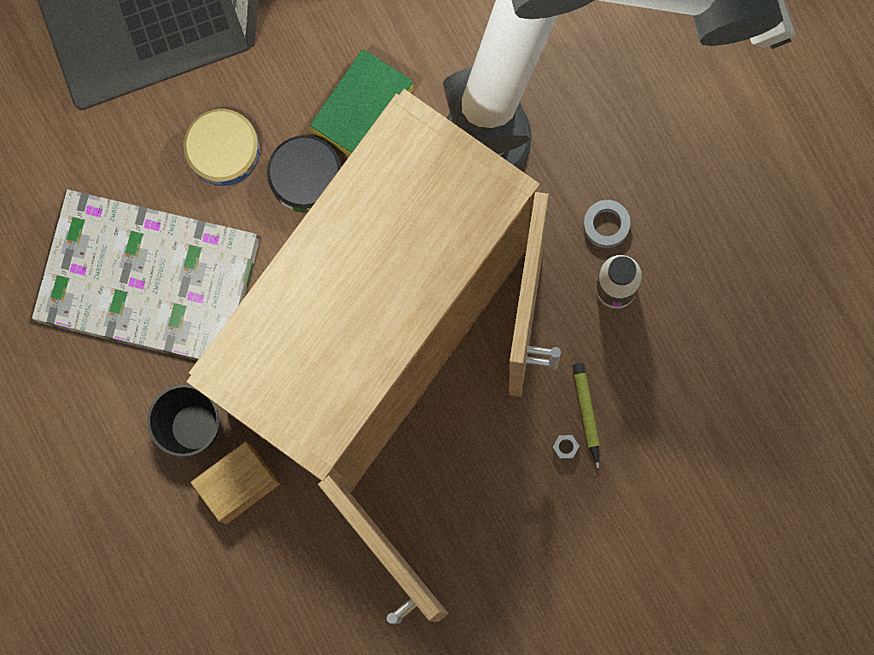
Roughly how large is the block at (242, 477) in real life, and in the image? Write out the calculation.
Real size: about 7.7 cm
Edge pixels: (206, 504), (263, 462)
Size in the image = sqrt((263 - 206)^2 + (504 - 462)^2) = 71 px
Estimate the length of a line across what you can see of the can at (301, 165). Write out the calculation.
Real size: about 8.5 cm
Edge pixels: (277, 199), (321, 140)
Size in the image = sqrt((321 - 277)^2 + (199 - 140)^2) = 74 px
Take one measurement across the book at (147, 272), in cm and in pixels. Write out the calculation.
Real size: about 15.5 cm
Edge pixels: (130, 344), (162, 212)
Size in the image = sqrt((162 - 130)^2 + (344 - 212)^2) = 136 px
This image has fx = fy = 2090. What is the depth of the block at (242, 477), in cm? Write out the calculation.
Distance from the camera = focal length * real size / size in the image = 2090 * 7.7 / 71 = 226.7 cm
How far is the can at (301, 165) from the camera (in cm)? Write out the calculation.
Distance from the camera = focal length * real size / size in the image = 2090 * 8.5 / 74 = 240.1 cm
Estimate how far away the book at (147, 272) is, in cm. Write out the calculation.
Distance from the camera = focal length * real size / size in the image = 2090 * 15.5 / 136 = 238.2 cm
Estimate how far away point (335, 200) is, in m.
2.090
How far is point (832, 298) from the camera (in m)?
2.371
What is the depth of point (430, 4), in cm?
243.4
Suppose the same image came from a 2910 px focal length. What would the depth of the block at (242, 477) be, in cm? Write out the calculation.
Distance from the camera = focal length * real size / size in the image = 2910 * 7.7 / 71 = 315.6 cm
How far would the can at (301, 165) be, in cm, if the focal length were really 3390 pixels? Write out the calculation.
Distance from the camera = focal length * real size / size in the image = 3390 * 8.5 / 74 = 389.4 cm
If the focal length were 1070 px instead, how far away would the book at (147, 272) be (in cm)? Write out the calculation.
Distance from the camera = focal length * real size / size in the image = 1070 * 15.5 / 136 = 121.9 cm
